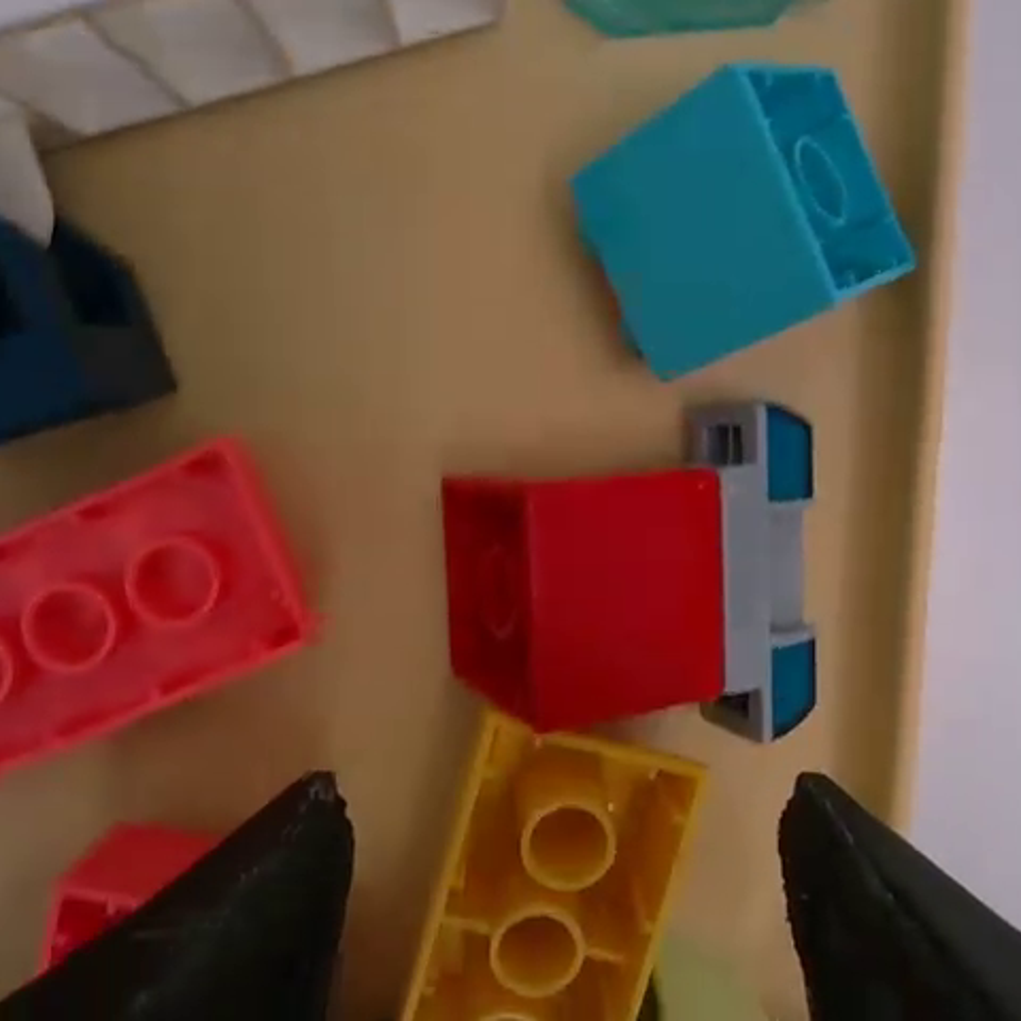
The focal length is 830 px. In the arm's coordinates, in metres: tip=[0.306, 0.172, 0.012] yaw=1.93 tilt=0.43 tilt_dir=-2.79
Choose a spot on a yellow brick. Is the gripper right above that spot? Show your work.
Yellow brick: pixel (566, 841)
Going straight down, the gripper lands at: (562, 762)
Gap right in the picture ≈ 0.001 m
Gap up in the picture ≈ -0.012 m
Picture right, in the arm's axes = (cos(yaw), sin(yaw)) = (cos(1.93), sin(1.93)) = (-0.352, 0.936)
Picture up, in the arm's axes = (-sin(yaw), cos(yaw)) = (-0.936, -0.352)
Move = gap right × picture right + gap up × picture up = 0.001 × (-0.352, 0.936) + (-0.012) × (-0.936, -0.352) = (0.011, 0.005) m
Goal = tip + move = (0.306, 0.172) + (0.011, 0.005) = (0.317, 0.177) m
Length of the move = √(0.011² + 0.005²) = 0.012 m
Lined up (within 0.02 m)? 0.012 < 0.02, so yes
